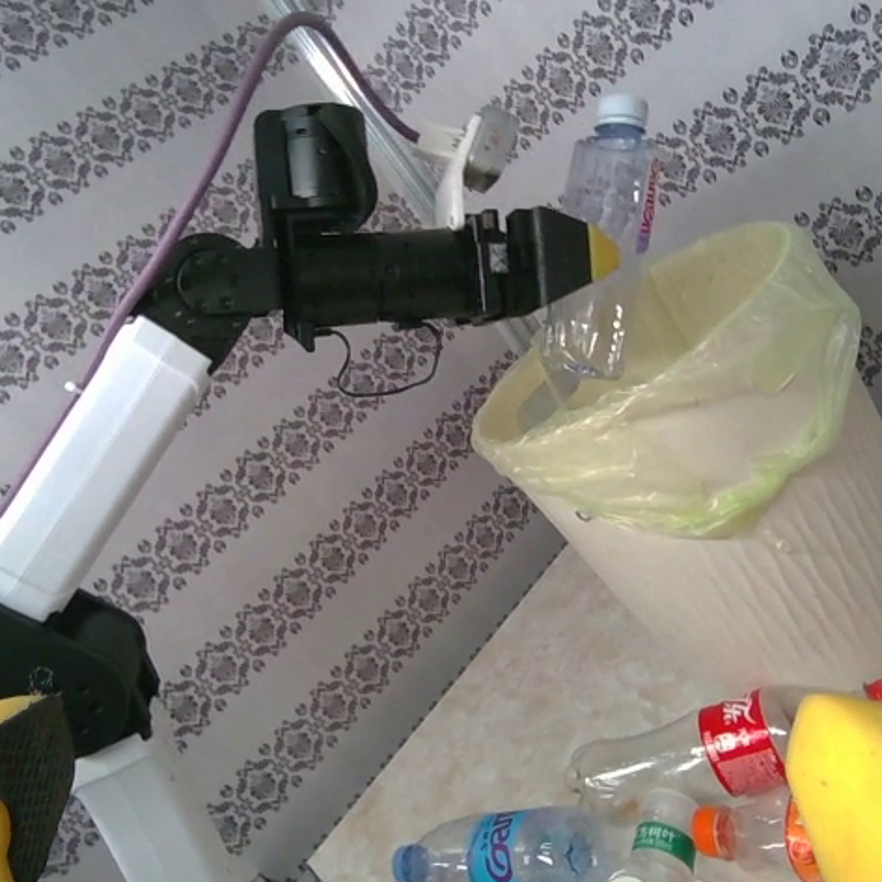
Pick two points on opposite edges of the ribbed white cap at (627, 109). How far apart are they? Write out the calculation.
Real size ≈ 3.3 cm
Edge pixels: (597, 106), (647, 111)
Size in the image = √((647 − 597)² + (111 − 106)²) = 50 px
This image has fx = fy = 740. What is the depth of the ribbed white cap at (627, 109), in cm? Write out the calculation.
Depth = focal length × real size ÷ size in the image = 740 × 3.3 ÷ 50 = 48.8 cm
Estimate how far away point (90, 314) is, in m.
0.79
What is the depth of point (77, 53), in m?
0.81
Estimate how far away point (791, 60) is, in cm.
60.8
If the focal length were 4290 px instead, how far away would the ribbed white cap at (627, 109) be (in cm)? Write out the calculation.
Depth = focal length × real size ÷ size in the image = 4290 × 3.3 ÷ 50 = 283.1 cm
